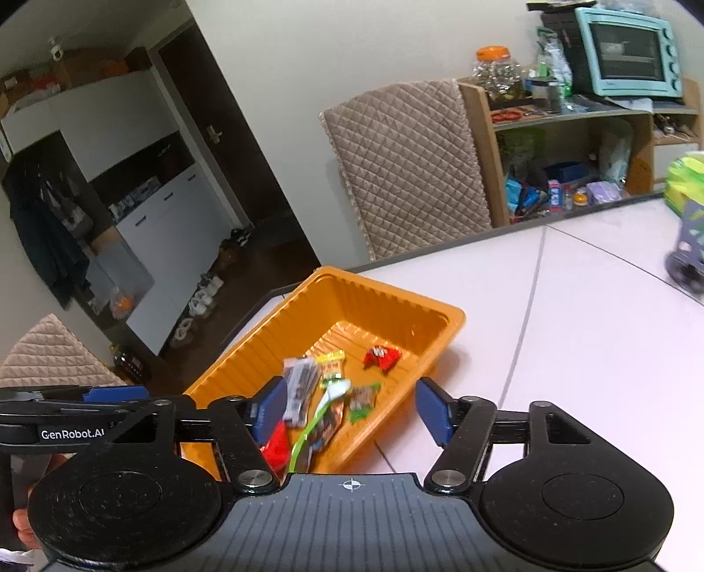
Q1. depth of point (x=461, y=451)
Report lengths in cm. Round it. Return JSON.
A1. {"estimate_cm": 7}

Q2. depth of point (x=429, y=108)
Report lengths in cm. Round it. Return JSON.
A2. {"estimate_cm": 82}

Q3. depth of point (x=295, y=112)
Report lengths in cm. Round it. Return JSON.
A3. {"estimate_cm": 105}

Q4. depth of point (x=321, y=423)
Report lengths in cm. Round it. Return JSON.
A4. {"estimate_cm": 30}

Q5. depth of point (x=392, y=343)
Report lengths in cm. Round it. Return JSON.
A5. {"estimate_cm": 37}

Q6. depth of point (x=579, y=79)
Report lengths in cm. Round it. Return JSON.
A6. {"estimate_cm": 67}

